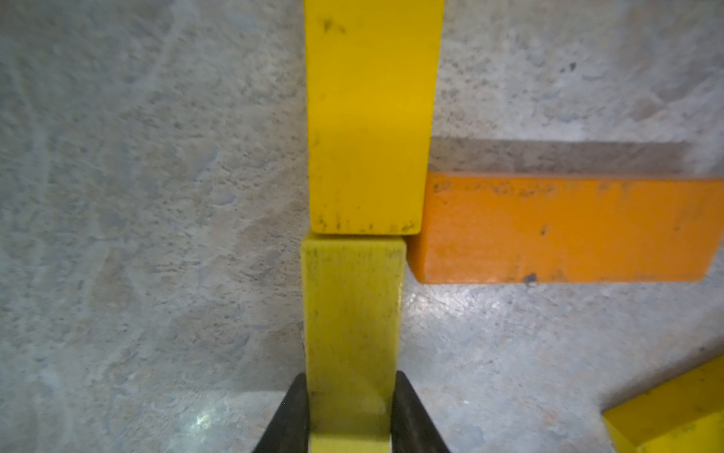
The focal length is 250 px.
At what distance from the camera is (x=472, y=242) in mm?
68

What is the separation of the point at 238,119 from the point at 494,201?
0.07 meters

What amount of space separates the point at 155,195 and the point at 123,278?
0.096ft

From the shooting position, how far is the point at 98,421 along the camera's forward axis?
9.7 cm

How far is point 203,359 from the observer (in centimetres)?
9.0

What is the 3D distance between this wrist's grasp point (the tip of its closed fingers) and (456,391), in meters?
0.04

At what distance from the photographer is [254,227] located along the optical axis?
76 millimetres

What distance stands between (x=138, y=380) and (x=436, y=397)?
0.11 m

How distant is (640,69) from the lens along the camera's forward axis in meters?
0.07

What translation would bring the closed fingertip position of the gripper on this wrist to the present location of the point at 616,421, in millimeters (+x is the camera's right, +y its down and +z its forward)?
(105, 17, 5)

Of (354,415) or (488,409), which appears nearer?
(354,415)

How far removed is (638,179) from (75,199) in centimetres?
15.3

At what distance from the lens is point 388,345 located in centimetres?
7.1

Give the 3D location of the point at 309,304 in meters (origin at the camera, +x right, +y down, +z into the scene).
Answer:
(-0.011, 0.017, 0.067)

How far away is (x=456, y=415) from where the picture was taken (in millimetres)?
102

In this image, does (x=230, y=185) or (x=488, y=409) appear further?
(x=488, y=409)

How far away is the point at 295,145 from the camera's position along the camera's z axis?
70mm

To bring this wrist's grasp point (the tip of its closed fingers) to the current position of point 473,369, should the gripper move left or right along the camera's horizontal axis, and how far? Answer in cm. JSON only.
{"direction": "right", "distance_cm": 4.6}

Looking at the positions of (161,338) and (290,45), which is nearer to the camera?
(290,45)

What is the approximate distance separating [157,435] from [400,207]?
12.6cm

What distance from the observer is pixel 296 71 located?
6.5 cm

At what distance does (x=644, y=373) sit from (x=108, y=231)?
0.20m

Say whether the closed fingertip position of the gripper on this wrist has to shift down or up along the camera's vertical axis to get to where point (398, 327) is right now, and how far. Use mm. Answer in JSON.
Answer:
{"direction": "up", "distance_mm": 27}

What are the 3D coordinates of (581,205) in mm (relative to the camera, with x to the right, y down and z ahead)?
(59, -8, 65)

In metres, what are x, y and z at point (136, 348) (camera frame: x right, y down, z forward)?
(-0.075, 0.036, 0.088)
